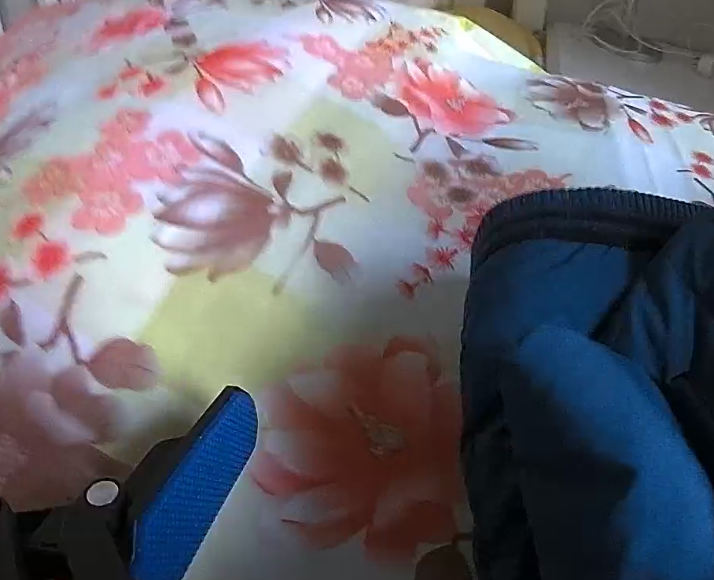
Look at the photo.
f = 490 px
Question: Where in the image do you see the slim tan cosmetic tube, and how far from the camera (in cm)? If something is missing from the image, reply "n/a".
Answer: n/a

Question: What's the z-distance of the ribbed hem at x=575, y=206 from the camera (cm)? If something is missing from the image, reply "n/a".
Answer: 13.4

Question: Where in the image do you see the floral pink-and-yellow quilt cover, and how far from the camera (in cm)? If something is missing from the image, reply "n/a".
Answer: x=222, y=175, 19.0 cm

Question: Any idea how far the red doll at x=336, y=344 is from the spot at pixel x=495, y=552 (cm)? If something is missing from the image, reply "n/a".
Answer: n/a

